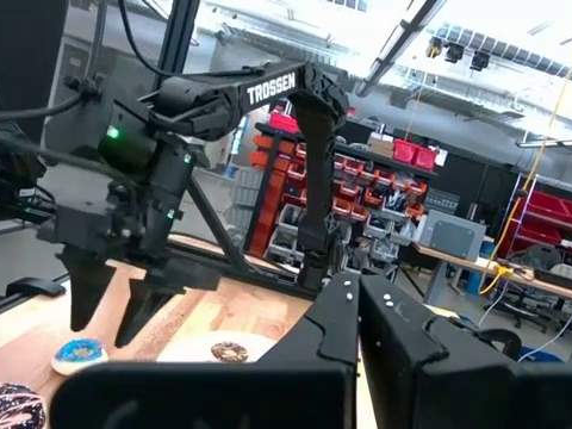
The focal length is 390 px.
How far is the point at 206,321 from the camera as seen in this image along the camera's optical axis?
0.579m

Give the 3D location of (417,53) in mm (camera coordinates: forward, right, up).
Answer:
(4236, 1491, 1826)

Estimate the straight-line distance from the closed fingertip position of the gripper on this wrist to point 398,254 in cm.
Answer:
226.1

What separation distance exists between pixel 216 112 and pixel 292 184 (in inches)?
81.67

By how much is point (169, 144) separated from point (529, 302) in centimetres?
393.9

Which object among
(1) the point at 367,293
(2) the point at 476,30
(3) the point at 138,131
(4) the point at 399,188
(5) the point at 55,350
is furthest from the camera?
(2) the point at 476,30

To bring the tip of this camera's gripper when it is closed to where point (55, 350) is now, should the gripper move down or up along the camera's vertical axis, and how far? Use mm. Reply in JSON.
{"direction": "down", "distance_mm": 126}

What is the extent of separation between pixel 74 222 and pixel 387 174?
2087 millimetres

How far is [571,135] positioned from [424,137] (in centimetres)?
174.3

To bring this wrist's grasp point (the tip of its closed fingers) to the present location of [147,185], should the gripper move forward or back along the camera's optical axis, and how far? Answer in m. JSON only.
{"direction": "forward", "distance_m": 0.254}

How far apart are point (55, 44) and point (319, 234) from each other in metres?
2.696

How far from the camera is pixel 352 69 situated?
457.6 cm

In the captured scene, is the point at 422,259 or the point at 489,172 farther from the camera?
the point at 489,172

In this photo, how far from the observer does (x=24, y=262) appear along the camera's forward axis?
8.009 feet

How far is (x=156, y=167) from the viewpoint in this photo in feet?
1.191

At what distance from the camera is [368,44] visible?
4.199 m

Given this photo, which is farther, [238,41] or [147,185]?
[238,41]

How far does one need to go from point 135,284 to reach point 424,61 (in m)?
4.620

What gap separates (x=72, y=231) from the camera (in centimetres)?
33.3

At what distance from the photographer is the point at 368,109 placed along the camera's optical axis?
477.8cm

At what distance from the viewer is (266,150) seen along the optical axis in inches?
103.47

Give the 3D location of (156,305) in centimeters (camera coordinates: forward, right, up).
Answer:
(37.3, -12.1, -8.6)

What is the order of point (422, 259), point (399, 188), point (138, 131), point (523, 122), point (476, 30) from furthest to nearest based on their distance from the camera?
point (523, 122) > point (476, 30) > point (422, 259) > point (399, 188) > point (138, 131)

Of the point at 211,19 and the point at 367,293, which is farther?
the point at 211,19

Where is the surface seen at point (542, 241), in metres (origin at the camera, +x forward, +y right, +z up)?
(3.380, 2.393, -0.250)

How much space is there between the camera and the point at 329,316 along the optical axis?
0.072 meters

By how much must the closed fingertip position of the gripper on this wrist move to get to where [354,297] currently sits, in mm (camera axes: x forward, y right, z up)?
(-26, -5, 1)
